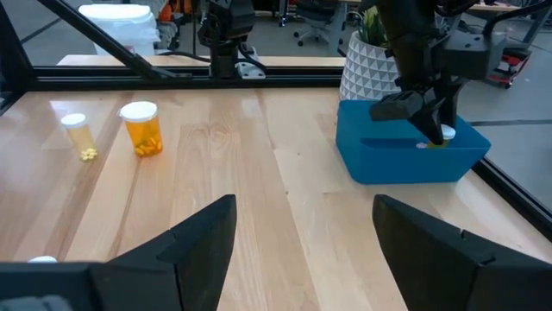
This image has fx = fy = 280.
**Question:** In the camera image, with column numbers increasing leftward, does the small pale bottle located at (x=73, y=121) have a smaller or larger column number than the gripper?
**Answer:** larger

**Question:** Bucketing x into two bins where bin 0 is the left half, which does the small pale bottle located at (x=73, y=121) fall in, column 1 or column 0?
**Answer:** column 0

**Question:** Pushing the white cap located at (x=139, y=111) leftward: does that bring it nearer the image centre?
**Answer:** no

